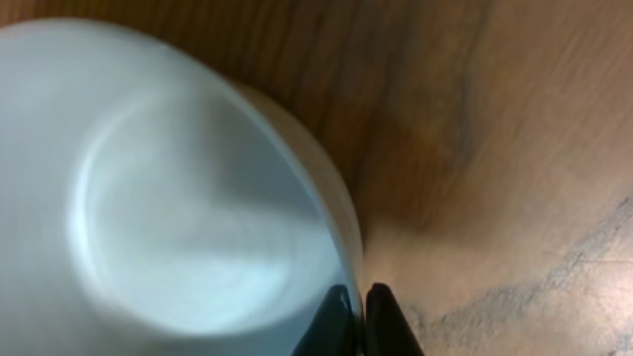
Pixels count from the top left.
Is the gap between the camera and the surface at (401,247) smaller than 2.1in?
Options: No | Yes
No
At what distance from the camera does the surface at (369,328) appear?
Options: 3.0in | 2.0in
3.0in
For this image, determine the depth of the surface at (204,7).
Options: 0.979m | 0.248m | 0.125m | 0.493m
0.125m
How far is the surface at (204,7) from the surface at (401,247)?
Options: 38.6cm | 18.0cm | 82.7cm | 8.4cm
8.4cm
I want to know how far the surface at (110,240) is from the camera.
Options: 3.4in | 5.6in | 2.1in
5.6in
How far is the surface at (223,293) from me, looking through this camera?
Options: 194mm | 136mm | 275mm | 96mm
136mm
